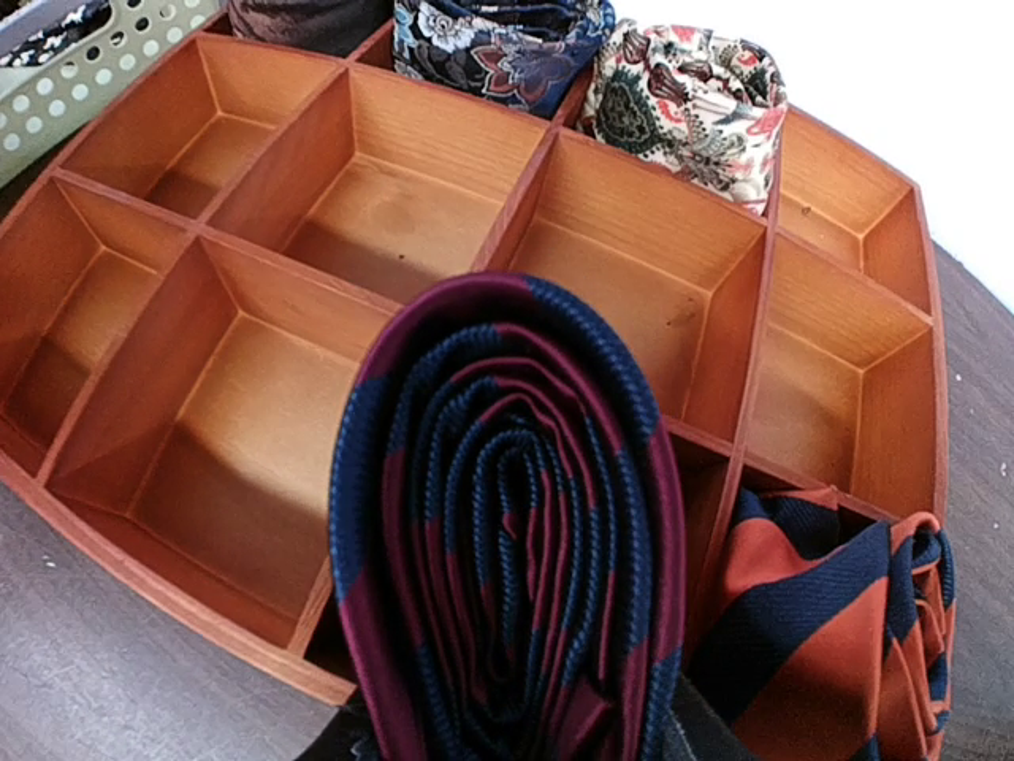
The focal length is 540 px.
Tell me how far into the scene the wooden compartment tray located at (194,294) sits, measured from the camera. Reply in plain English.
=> 0.149 meters.
